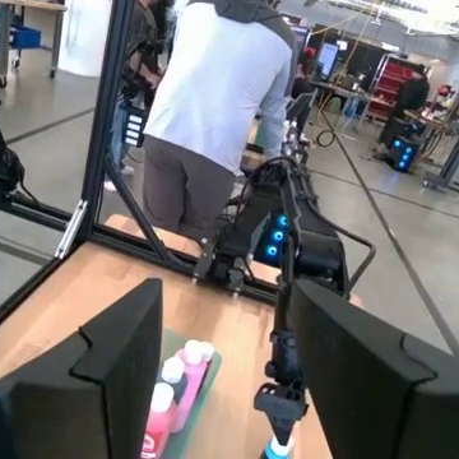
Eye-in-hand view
the red bottle located at <162, 407> distance from fingertips (inches): 17.6
